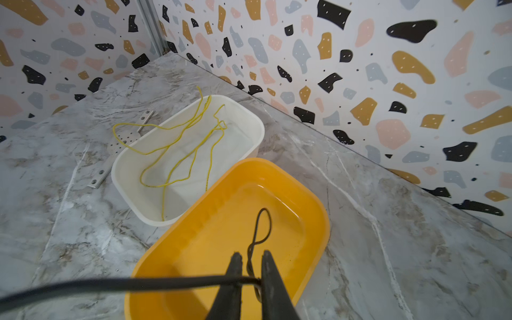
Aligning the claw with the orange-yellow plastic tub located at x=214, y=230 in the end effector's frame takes 5.7 centimetres to the left and 13.9 centimetres down.
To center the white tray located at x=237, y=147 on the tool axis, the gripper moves 2.6 centimetres to the left and 6.4 centimetres down.
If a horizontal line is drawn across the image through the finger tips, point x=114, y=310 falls below it.
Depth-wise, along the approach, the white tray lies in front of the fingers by 28.7 centimetres.
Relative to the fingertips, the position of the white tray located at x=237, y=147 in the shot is higher.
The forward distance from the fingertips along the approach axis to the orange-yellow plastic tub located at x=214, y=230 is 14.7 centimetres.
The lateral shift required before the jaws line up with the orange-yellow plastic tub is 5.7 centimetres to the left.
